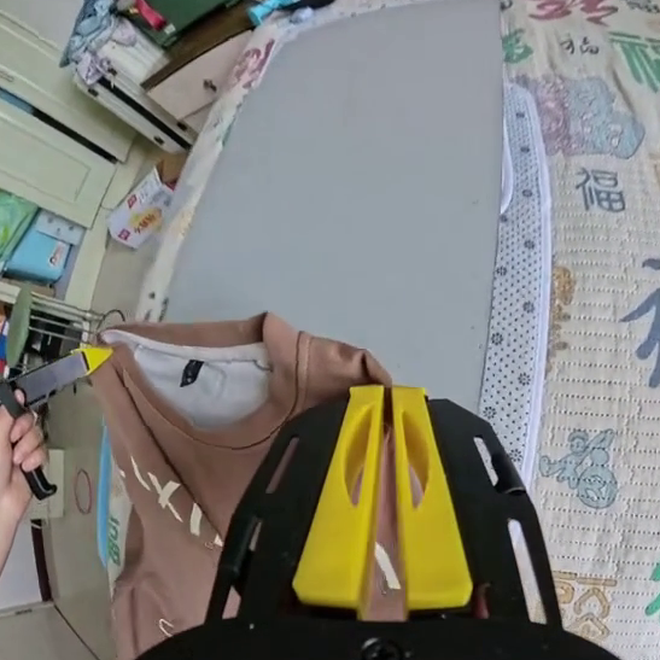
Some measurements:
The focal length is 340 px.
| pixel x=620, y=449 distance from viewpoint | 9.2 inches |
| pixel x=611, y=404 depth value | 9.9 inches |
| distance from camera to pixel x=648, y=377 | 9.3 inches |
| foreground pick, pixel x=642, y=561 vs pixel x=369, y=152 | pixel x=642, y=561 |
| Euclidean pixel x=648, y=377–pixel x=620, y=449 | 3.1 inches |
| pixel x=526, y=182 or pixel x=122, y=157 in front | pixel x=526, y=182 |
